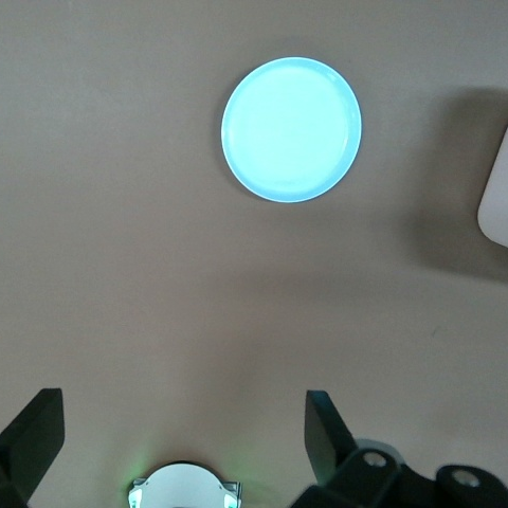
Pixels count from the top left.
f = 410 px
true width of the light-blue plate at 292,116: 19 centimetres
